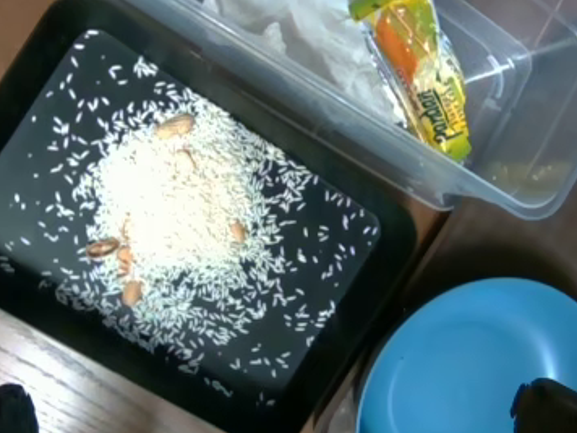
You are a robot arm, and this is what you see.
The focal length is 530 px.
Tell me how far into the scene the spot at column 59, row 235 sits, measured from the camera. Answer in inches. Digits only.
13.4
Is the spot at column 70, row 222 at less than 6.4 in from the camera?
no
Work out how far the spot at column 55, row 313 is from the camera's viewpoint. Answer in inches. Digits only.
13.4
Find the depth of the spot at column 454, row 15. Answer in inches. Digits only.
15.1
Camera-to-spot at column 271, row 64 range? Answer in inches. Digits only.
11.2
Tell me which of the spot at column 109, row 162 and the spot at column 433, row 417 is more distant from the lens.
spot at column 433, row 417
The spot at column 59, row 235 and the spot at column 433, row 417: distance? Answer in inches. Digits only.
12.0
